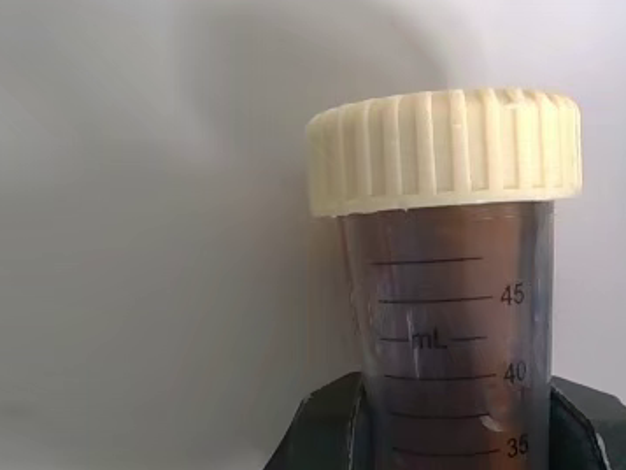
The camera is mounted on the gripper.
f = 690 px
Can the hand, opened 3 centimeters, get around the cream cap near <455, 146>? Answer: yes
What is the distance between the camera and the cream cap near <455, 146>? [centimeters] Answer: 7.3 centimeters
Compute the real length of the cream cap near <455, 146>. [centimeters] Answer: 3.1 centimeters
